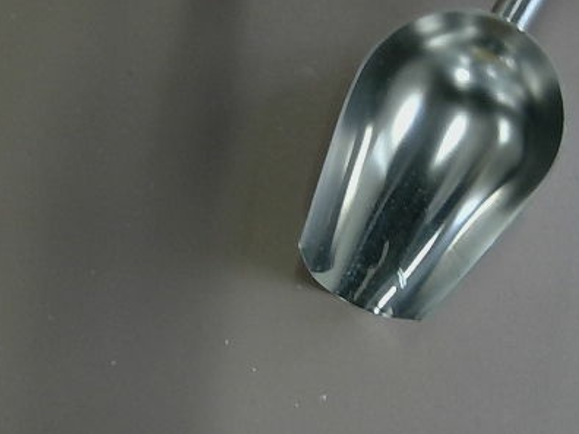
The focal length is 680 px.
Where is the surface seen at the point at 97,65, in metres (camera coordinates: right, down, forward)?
(-0.093, -0.074, 0.334)

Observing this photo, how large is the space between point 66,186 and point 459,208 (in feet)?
0.61

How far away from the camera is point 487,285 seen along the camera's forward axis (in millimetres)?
332

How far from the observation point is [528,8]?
29.4cm

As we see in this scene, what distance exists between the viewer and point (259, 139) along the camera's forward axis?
334 mm

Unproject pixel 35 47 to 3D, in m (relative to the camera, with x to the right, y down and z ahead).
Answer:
(-0.122, -0.082, 0.334)

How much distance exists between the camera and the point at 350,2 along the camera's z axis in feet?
1.10

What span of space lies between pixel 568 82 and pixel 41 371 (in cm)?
29.5

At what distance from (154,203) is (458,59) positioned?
160 millimetres

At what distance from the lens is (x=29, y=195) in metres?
0.33

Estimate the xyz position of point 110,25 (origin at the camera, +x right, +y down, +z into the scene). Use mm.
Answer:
(-87, -94, 334)

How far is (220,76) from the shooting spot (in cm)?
33.4

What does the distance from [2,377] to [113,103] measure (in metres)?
0.14

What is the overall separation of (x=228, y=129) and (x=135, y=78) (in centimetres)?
5.2

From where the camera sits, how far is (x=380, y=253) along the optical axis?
0.32m

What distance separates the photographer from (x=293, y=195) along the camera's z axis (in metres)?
0.33

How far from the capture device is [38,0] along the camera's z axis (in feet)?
1.10
